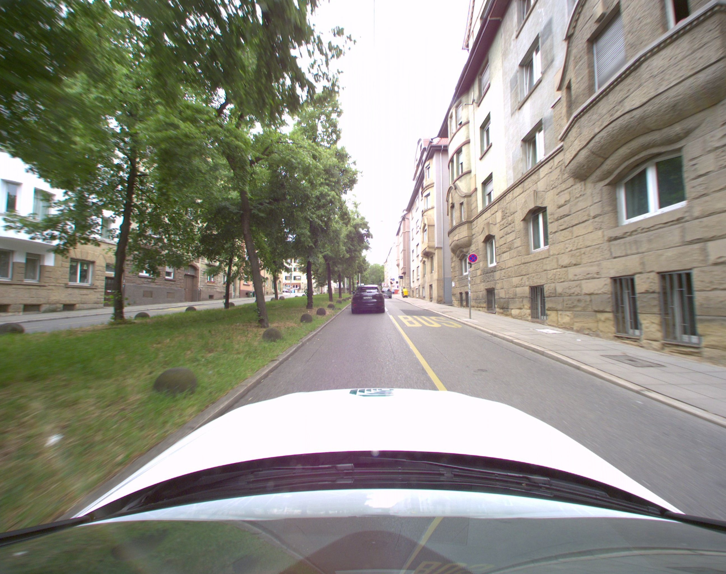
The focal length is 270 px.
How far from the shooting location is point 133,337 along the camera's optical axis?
6.17 metres

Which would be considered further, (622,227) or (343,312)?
(343,312)

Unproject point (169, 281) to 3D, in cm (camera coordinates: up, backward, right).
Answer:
(36, -2498, -1827)

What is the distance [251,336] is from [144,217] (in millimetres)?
6844

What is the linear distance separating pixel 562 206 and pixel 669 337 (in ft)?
15.7

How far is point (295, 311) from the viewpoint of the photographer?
549 inches

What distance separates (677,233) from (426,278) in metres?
26.2

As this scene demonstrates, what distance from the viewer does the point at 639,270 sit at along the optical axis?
252 inches

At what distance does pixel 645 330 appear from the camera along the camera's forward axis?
629 centimetres

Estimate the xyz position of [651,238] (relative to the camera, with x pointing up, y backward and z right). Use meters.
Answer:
(1.05, -6.11, 6.37)

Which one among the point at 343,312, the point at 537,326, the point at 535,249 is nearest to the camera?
the point at 537,326

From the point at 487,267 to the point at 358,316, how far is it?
7.62 meters

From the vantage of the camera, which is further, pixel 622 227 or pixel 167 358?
pixel 622 227

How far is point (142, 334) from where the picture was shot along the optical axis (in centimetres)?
724

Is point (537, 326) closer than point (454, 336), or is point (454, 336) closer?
point (454, 336)

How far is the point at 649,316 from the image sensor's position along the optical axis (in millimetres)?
6223

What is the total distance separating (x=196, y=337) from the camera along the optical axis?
670 centimetres

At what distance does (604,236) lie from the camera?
24.3ft

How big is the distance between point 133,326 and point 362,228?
1655 cm

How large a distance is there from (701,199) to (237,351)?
9.66m

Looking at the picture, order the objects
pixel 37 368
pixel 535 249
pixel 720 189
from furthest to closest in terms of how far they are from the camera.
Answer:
pixel 535 249 → pixel 720 189 → pixel 37 368

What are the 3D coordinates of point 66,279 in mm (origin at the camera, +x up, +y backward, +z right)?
(350, -16499, -18315)

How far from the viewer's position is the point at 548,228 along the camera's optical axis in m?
9.73
